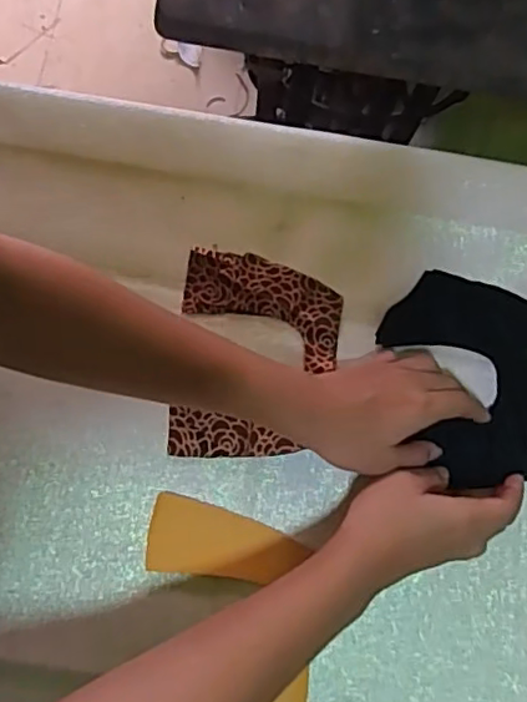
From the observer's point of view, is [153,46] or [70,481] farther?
[153,46]

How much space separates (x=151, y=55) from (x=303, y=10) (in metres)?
0.908

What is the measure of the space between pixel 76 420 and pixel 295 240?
8.56 inches

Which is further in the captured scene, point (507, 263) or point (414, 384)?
point (507, 263)

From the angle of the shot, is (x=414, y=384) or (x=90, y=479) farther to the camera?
(x=90, y=479)

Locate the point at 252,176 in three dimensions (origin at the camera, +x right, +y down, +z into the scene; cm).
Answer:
(-0.9, -13.9, 54.4)

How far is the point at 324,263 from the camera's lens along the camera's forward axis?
541 mm

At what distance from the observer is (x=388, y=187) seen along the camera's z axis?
540 mm

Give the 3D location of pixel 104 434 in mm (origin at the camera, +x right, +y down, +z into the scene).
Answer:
(-119, 61, 518)

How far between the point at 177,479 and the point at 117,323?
176 millimetres

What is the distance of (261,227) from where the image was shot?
54.2cm

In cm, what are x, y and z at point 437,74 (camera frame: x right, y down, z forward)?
(15.2, -24.2, 59.8)

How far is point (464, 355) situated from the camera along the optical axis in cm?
53.6

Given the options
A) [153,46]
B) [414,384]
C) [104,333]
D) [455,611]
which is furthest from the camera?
[153,46]

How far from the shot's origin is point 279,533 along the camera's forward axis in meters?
0.508

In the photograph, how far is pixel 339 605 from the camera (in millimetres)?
398

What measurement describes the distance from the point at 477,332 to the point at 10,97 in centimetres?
42.1

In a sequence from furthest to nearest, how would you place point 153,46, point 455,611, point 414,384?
point 153,46
point 455,611
point 414,384

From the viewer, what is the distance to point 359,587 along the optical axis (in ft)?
1.339

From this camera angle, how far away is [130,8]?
1415 millimetres

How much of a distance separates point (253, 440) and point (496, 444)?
0.176m

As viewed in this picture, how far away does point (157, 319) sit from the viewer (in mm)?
388

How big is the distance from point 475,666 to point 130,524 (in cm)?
25.9
